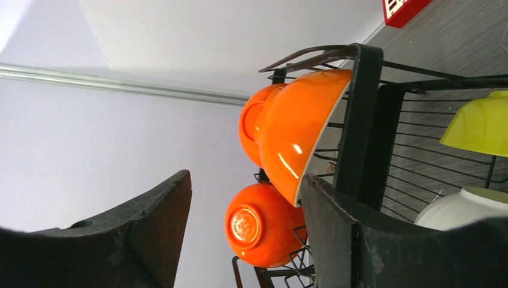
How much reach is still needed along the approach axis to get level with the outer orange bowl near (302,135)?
Approx. 3.1 centimetres.
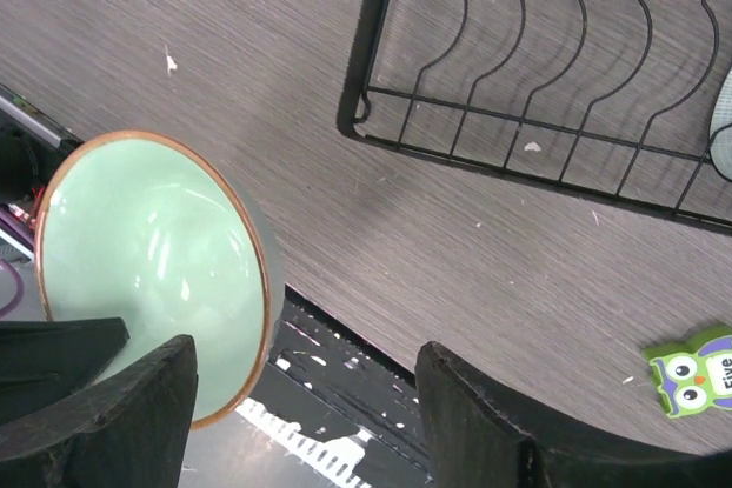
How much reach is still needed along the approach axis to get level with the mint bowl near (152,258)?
Approx. 8.1 centimetres.
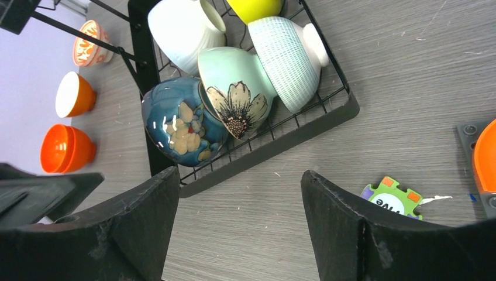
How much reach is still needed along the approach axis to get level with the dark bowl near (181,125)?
Approx. 11.6 centimetres.
